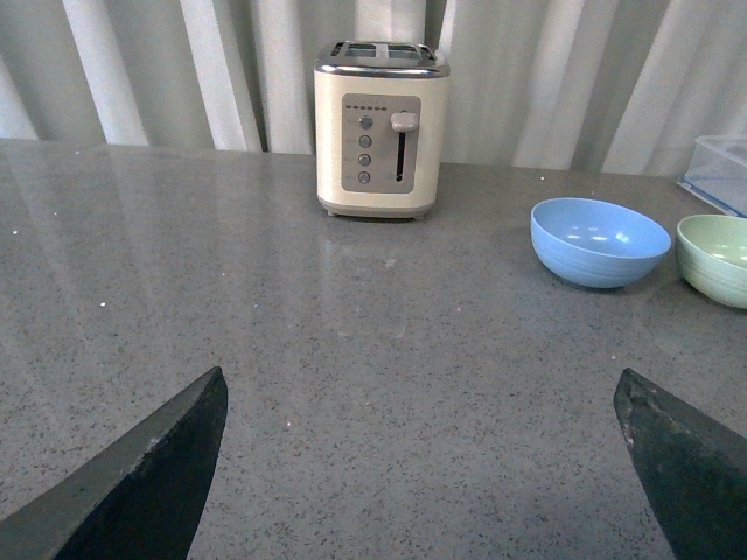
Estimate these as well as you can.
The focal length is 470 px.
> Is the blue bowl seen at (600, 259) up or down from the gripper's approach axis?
down
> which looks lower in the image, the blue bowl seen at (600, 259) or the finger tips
the finger tips
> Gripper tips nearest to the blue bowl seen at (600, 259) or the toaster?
the blue bowl
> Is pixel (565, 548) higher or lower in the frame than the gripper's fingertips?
lower
